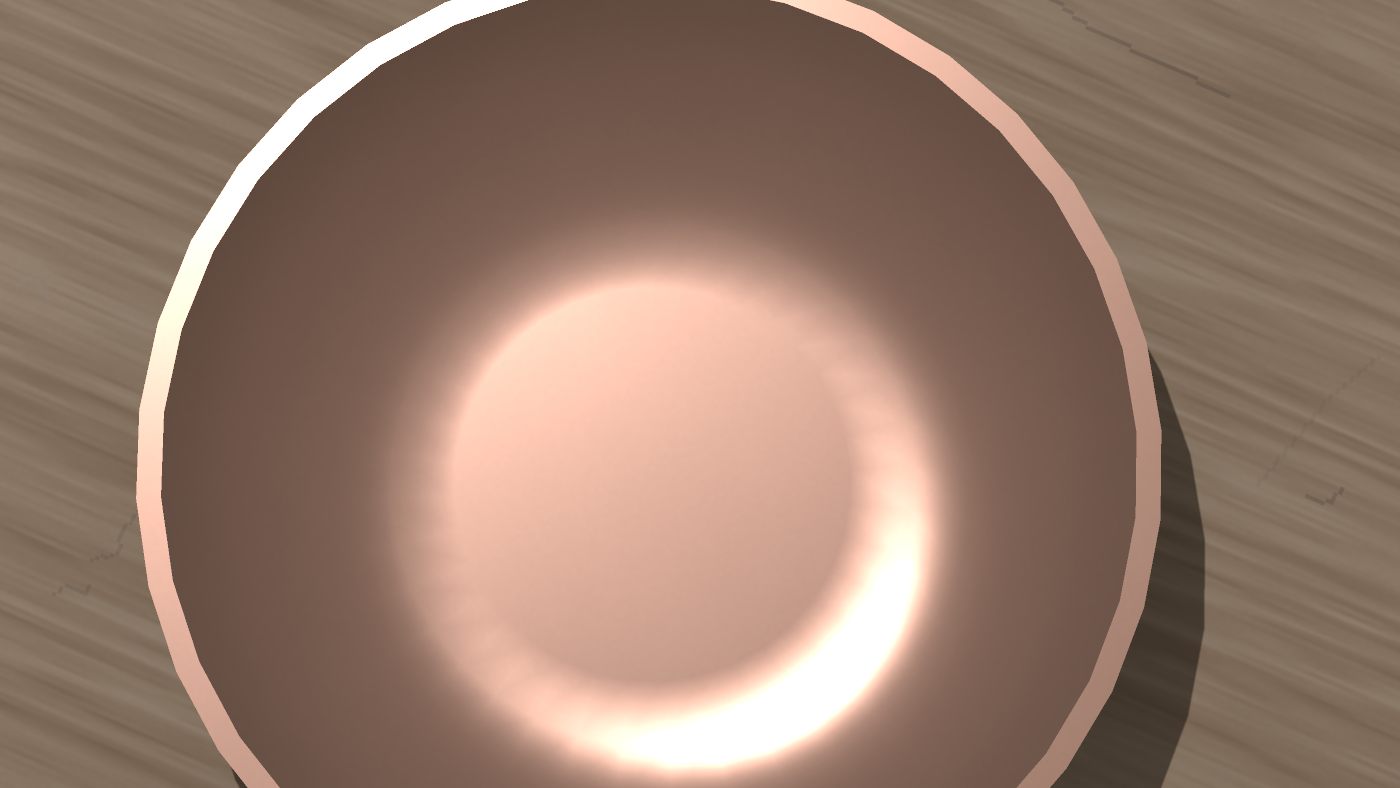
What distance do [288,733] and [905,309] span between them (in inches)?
3.68

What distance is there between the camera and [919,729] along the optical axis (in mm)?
574

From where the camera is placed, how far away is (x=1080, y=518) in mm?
570

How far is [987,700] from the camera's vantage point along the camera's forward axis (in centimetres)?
57.1

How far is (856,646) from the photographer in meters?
0.582

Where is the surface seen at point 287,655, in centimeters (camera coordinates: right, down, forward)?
(-5.1, 3.2, 57.2)

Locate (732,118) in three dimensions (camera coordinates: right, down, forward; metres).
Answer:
(0.004, -0.034, 0.583)

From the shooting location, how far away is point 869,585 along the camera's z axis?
58.2 centimetres

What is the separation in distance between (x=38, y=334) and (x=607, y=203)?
74 millimetres

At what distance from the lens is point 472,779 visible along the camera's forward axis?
1.887 feet

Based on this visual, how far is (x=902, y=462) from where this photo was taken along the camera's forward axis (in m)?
0.584

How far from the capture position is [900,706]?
0.577 m

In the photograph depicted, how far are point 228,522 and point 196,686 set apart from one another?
23mm

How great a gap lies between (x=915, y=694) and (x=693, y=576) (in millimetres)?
32
